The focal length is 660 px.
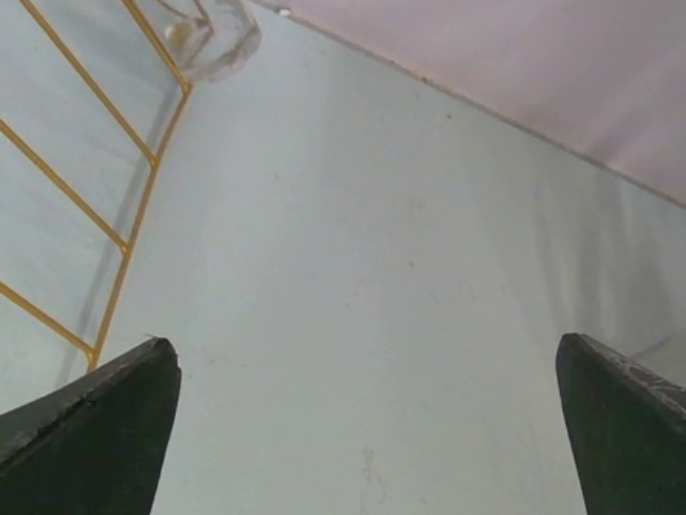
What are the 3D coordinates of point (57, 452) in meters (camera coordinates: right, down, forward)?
(-0.040, 0.027, 0.094)

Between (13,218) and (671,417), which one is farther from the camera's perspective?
(13,218)

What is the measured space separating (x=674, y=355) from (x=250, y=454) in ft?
1.458

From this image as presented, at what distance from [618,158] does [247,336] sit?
573 mm

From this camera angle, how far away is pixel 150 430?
0.431 ft

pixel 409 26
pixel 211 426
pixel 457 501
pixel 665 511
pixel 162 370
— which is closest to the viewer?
pixel 665 511

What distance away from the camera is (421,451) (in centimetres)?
52.3

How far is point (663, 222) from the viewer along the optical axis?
82.9cm

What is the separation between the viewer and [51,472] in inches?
3.64

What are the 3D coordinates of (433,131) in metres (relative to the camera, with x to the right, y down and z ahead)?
(0.099, -0.136, 0.716)

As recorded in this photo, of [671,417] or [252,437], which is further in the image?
[252,437]

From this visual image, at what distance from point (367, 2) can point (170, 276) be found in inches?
15.11

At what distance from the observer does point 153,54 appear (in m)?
0.601

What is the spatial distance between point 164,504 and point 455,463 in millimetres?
231

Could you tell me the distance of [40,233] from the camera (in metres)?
0.478

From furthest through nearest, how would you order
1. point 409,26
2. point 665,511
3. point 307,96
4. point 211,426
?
point 409,26, point 307,96, point 211,426, point 665,511

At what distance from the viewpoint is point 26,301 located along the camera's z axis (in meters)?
0.449

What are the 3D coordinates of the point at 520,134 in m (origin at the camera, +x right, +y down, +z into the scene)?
(0.212, -0.146, 0.784)

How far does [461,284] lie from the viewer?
0.627 meters

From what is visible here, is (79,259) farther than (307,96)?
No

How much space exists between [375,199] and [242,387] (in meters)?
0.234

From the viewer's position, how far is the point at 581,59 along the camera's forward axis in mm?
727

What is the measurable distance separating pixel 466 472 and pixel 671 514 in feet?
1.520
